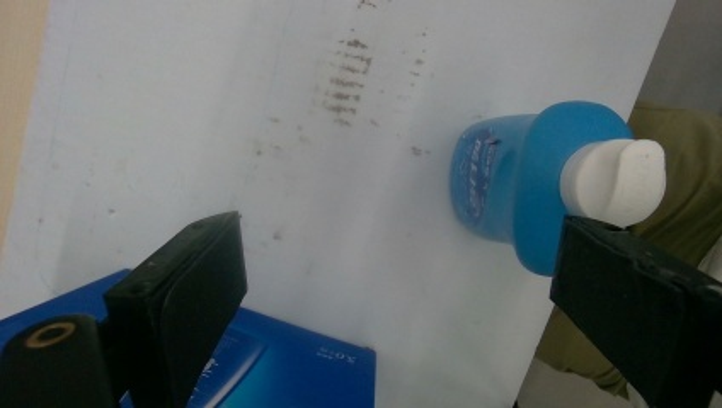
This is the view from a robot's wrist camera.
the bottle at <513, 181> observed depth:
0.173 metres
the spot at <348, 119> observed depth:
0.318 metres
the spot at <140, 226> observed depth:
0.337 metres
